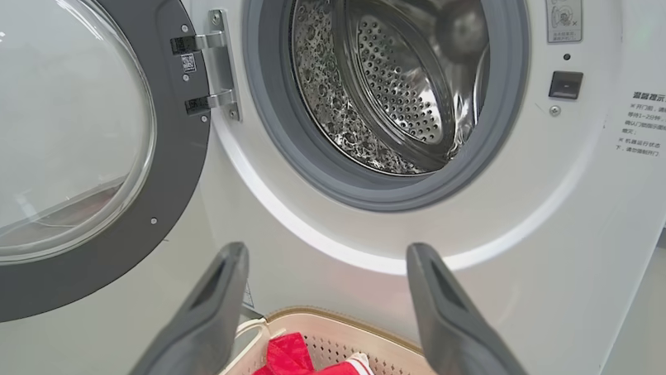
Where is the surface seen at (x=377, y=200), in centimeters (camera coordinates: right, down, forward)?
(5.1, 1.5, 47.4)

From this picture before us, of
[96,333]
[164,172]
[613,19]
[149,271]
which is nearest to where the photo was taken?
[613,19]

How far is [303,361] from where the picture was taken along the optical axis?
0.52m

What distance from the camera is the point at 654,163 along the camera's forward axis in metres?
0.32

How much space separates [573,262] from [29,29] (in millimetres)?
520

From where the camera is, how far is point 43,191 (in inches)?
14.82

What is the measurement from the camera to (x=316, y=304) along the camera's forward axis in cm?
57.9

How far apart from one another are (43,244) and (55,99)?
141 mm

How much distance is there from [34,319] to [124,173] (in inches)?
21.22

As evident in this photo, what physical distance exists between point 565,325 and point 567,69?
240 mm

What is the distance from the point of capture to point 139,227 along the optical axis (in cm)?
46.8

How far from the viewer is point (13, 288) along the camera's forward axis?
1.240ft

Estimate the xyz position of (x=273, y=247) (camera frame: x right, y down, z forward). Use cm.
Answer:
(-8.7, 8.5, 58.1)

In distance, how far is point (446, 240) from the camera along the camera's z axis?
450mm

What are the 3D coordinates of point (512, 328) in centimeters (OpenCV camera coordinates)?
(19.4, 15.1, 42.9)

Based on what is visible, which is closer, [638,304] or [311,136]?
[311,136]

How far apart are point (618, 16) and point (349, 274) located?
0.36 metres

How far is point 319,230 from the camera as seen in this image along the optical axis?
1.781 ft

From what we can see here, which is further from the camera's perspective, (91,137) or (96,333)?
(96,333)

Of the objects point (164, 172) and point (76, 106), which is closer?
point (76, 106)

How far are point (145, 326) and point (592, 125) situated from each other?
74.0cm

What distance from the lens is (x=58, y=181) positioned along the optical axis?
0.39m

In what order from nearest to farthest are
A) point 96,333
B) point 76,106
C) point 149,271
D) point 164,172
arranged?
point 76,106 < point 164,172 < point 96,333 < point 149,271
